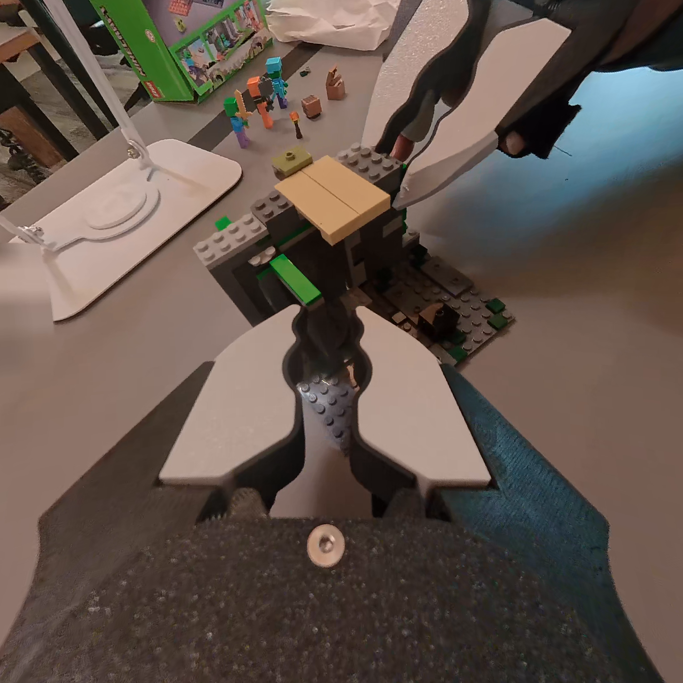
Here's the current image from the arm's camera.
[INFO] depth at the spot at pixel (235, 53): 41.5 centimeters
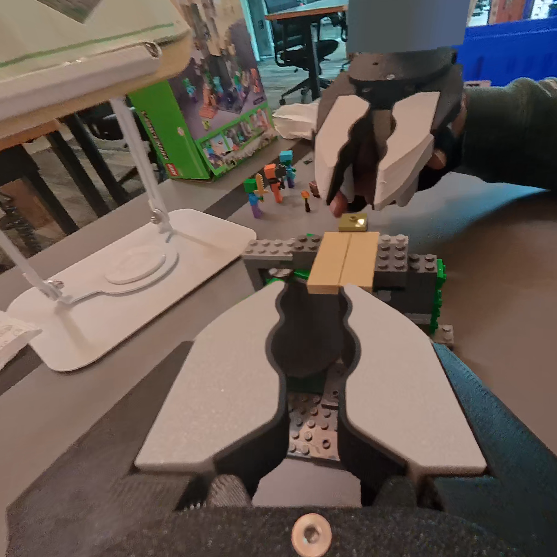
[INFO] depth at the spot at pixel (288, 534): 4.6 centimeters
